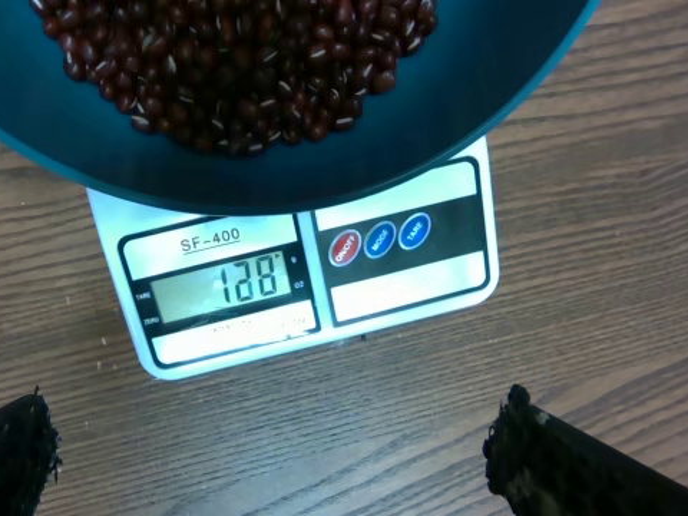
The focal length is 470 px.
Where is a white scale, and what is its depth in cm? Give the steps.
Pixel: (244, 288)
Opposite edges: (115, 287), (494, 236)
Span in pixels = sqrt((494 - 115)^2 + (287 - 236)^2) = 382 px
True span: about 15.2 cm
Distance from the camera = focal length * true span / span in pixels = 470 * 15.2 / 382 = 18.7 cm
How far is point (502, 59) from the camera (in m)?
0.116
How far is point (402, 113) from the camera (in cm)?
14.1
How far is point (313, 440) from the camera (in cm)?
21.2
